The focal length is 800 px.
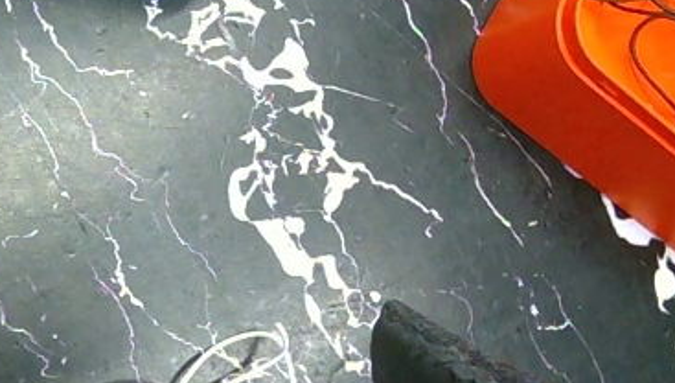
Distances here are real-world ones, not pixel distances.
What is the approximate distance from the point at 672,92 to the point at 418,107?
0.419 feet

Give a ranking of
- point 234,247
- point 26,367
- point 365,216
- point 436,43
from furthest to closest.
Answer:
point 436,43 > point 365,216 > point 234,247 > point 26,367

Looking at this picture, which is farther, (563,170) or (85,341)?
(563,170)

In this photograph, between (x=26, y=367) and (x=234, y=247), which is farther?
(x=234, y=247)

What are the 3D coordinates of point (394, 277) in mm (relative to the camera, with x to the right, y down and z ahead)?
(21, 34, 327)

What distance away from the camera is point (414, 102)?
340 mm

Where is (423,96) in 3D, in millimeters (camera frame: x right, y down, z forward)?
(34, -39, 342)

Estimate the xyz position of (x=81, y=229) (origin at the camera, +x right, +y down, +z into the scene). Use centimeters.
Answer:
(-9.2, 1.3, 27.5)

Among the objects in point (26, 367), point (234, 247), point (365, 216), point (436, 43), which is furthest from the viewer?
point (436, 43)

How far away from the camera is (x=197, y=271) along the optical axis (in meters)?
0.292

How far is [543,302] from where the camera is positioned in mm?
355

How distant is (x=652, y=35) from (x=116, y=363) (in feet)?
0.917

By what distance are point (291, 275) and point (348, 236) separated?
0.093 ft

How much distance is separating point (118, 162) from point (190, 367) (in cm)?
7.9

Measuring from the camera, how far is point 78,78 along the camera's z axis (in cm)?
28.1

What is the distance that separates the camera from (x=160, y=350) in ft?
0.928

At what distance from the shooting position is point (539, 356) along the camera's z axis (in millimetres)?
351

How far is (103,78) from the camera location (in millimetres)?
285

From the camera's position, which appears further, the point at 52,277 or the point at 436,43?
the point at 436,43

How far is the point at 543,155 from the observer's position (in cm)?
36.3

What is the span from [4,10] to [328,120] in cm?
13.1

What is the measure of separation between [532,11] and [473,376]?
0.246m

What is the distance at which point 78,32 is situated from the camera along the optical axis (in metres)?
0.283
